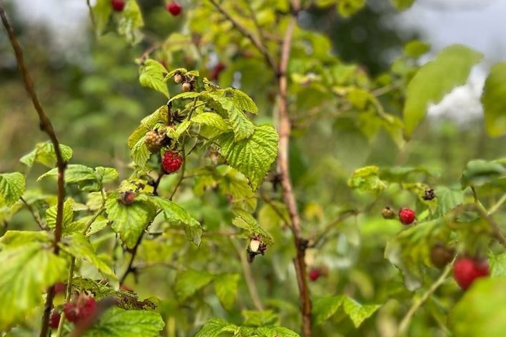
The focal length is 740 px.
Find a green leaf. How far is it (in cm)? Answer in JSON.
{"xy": [437, 82], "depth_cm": 39.4}
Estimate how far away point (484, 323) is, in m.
0.34
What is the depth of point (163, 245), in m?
0.71
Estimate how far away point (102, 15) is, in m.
0.76
